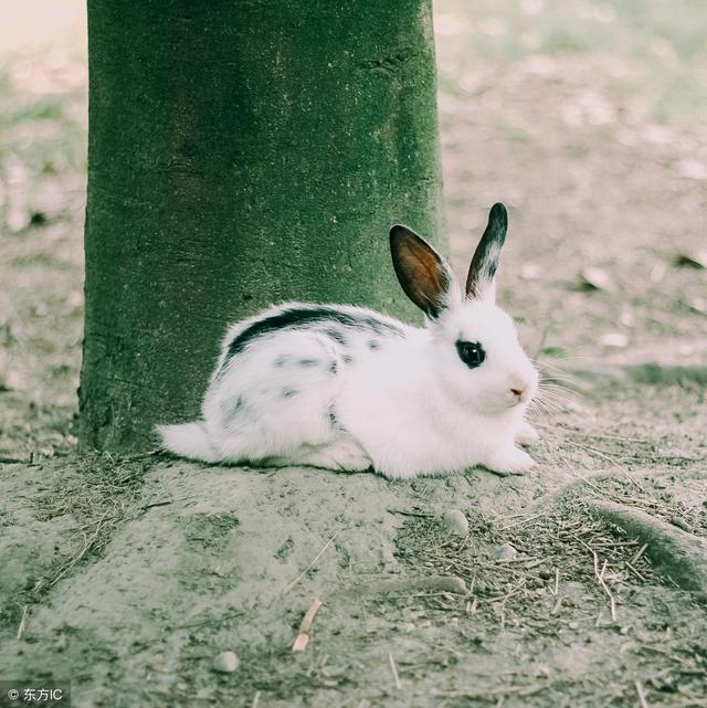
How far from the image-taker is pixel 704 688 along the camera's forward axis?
2.65 meters

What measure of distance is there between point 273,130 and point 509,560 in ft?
5.27

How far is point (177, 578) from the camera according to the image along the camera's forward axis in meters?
3.04

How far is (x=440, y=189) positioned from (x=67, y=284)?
2913 mm

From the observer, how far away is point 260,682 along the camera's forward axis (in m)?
2.71

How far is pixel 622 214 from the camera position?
701 centimetres

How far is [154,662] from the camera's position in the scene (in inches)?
109

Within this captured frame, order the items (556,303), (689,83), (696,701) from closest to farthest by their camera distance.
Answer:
(696,701), (556,303), (689,83)

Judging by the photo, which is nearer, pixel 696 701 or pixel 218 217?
pixel 696 701

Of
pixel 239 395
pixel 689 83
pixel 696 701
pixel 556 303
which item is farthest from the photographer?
pixel 689 83

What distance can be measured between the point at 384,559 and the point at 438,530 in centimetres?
22

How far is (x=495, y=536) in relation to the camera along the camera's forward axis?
10.9 ft

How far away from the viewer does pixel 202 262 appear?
149 inches

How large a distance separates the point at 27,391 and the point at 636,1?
7.49 metres

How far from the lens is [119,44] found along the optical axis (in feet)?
12.1

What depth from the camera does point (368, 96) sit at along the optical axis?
3709mm

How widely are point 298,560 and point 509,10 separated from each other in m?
8.34

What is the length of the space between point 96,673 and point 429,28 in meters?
2.50

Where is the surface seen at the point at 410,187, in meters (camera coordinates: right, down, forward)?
(0.21, -0.61, 3.92)

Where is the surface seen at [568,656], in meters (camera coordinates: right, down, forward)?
(0.55, 0.78, 2.77)

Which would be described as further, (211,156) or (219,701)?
(211,156)

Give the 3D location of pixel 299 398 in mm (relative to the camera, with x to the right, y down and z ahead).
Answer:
(-175, 144, 3527)

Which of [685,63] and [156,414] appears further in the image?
[685,63]
